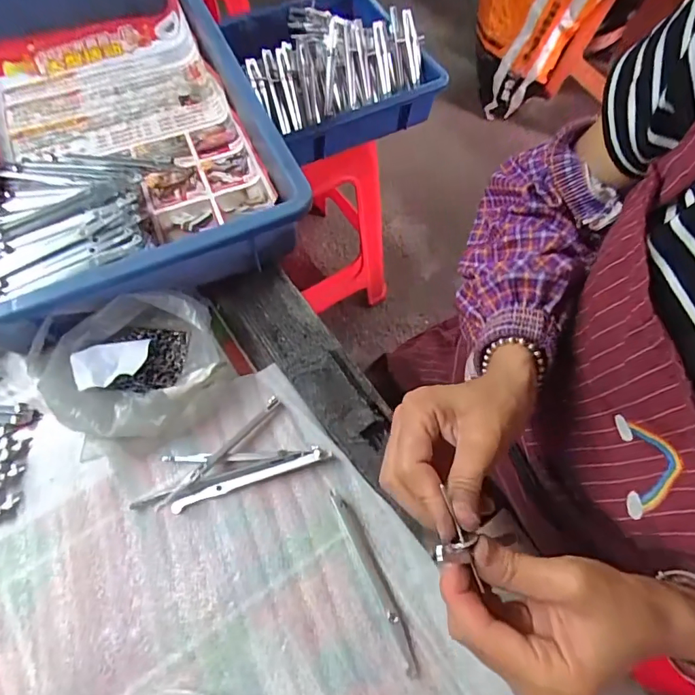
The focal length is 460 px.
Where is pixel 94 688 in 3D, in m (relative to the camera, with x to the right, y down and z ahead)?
(-0.160, 0.215, 0.293)

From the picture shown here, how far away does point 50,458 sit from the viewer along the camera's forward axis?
1.157 feet

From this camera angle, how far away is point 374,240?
97.5 cm

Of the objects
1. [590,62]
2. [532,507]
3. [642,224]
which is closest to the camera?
[642,224]

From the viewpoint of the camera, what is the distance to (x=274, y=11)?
705 mm

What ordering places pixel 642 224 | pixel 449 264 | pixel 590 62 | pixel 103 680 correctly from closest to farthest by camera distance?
1. pixel 642 224
2. pixel 103 680
3. pixel 449 264
4. pixel 590 62

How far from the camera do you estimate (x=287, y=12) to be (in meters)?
0.70

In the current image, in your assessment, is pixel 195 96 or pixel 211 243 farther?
pixel 195 96

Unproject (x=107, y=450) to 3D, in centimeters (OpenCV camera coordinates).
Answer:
(-17.6, 7.6, 34.0)

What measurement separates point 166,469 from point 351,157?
0.57 meters

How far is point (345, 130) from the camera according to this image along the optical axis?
2.169 ft

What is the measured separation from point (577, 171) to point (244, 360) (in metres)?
0.30

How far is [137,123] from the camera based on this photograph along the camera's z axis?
50.0 centimetres

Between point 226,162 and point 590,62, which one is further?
point 590,62

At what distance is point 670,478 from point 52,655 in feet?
1.31

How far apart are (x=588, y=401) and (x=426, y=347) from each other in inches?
9.34

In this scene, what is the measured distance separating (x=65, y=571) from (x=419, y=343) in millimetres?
409

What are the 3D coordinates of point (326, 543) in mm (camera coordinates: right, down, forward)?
(-15, 142, 337)

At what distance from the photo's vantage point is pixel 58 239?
1.293 ft

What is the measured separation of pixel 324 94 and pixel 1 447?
589mm

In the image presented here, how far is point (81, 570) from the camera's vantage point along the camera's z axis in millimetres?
321

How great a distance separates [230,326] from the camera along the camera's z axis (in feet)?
1.34

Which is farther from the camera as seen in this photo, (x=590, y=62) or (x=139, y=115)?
(x=590, y=62)
